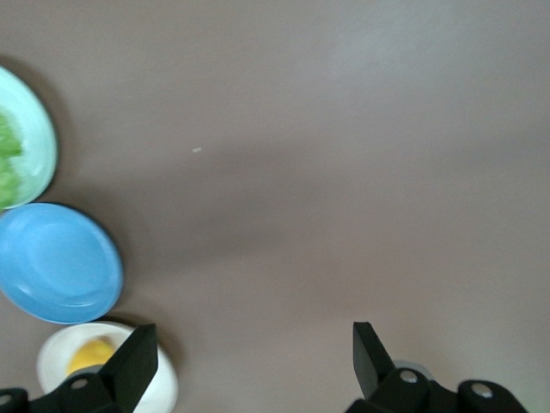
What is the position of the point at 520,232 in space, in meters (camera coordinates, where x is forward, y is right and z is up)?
(0.452, 0.333, -0.034)

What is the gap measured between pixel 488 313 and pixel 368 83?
37.9 centimetres

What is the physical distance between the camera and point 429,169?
43.4 cm

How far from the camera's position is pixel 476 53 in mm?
391

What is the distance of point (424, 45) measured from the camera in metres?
0.391

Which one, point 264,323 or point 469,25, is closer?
point 469,25

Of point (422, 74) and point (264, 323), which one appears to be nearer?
point (422, 74)

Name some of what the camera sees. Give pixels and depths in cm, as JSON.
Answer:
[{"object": "lemon", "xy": [89, 354], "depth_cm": 50.2}]

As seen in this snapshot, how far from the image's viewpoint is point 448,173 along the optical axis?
434mm

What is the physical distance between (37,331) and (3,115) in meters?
0.354

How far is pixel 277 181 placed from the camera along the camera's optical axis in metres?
0.452

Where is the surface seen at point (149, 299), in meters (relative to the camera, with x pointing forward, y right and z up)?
(0.521, -0.201, -0.145)

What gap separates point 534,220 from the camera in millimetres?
445

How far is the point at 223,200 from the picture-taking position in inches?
18.30

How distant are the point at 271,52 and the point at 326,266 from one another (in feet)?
0.971

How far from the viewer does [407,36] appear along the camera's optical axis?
0.389 metres

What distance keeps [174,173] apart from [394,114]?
0.988ft
